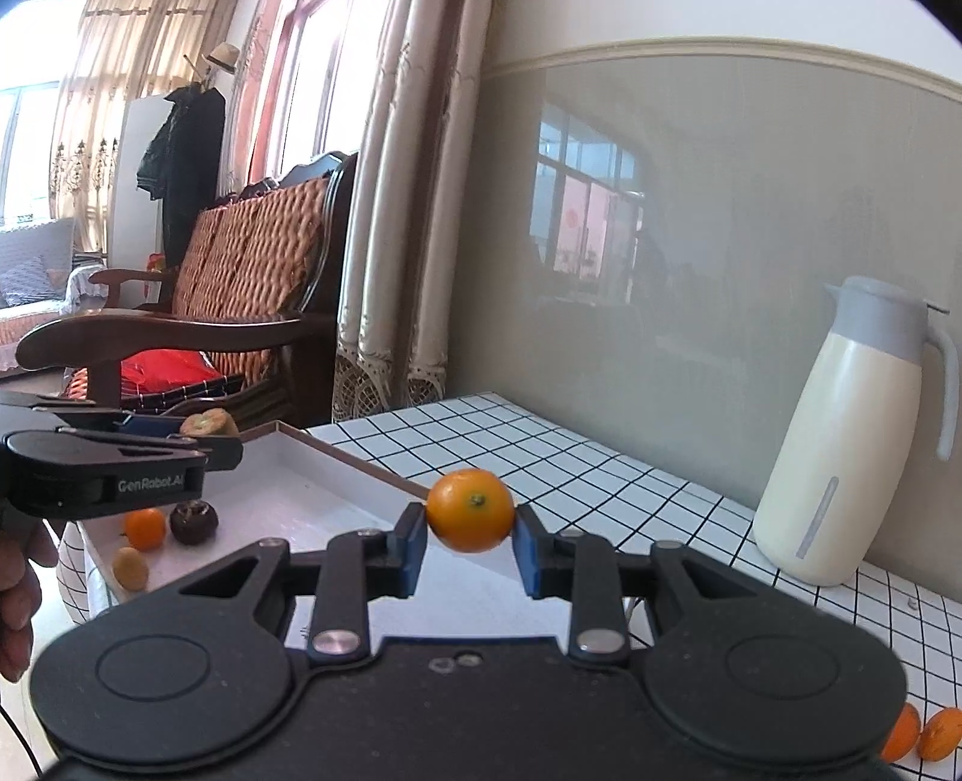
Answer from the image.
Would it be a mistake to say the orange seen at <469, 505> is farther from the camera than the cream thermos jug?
yes
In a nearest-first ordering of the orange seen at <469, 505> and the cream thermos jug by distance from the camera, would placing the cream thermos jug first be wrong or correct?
wrong
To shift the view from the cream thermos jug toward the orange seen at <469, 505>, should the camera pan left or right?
left
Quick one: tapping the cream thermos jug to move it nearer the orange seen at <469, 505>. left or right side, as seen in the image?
right
